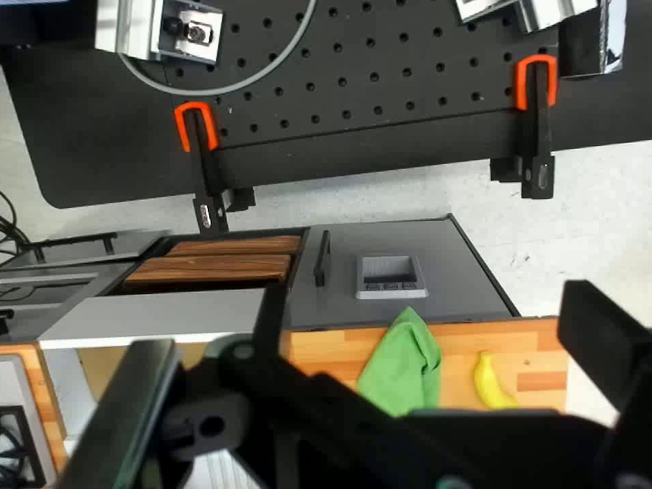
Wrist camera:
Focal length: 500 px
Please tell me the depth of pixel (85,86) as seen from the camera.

Depth: 42.6 cm.

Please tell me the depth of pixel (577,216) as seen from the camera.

Depth: 114.4 cm.

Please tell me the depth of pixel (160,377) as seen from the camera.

Depth: 10.3 cm.

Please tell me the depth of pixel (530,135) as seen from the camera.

Depth: 39.8 cm.

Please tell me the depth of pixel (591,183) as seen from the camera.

Depth: 111.6 cm.

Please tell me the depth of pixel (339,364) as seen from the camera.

Depth: 66.9 cm.

